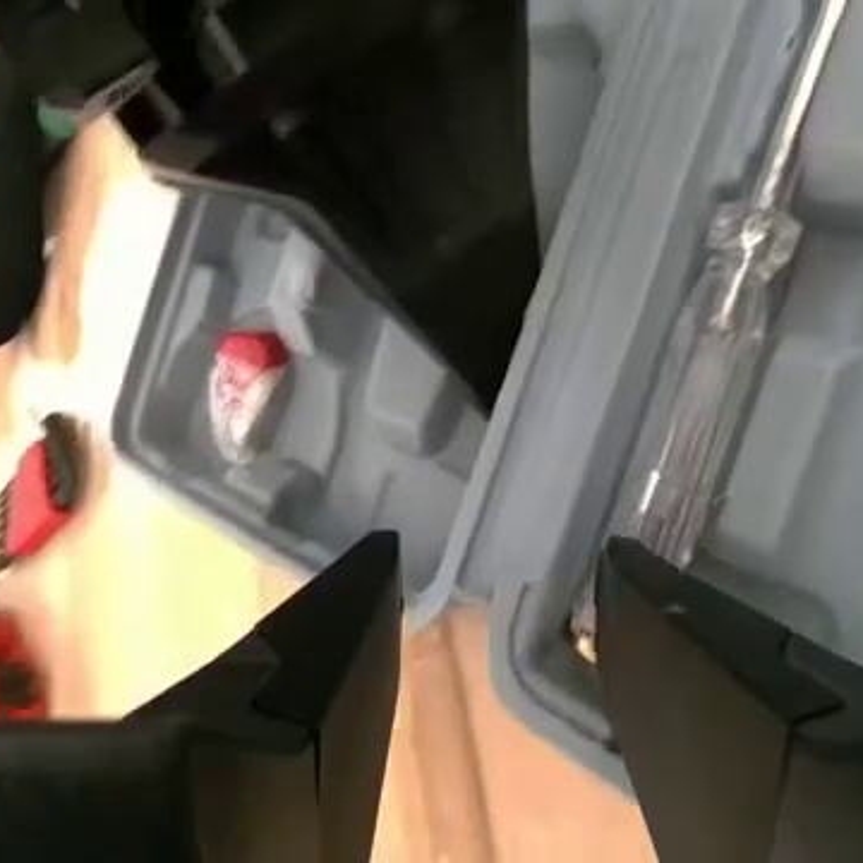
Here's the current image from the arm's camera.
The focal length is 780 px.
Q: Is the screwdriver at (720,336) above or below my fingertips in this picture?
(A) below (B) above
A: B
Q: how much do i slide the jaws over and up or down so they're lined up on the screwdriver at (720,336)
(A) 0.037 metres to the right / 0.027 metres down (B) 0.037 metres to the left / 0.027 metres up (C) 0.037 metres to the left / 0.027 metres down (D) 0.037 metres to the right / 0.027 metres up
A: D
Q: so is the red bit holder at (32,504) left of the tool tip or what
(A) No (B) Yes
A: B
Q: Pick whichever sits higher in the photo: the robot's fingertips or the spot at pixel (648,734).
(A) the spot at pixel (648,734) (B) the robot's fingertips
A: B
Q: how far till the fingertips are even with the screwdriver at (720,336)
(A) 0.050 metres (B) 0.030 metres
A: B
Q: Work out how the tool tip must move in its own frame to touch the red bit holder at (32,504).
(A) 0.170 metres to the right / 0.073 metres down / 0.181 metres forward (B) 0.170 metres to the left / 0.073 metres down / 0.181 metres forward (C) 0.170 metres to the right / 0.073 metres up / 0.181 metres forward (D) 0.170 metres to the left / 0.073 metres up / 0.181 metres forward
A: B
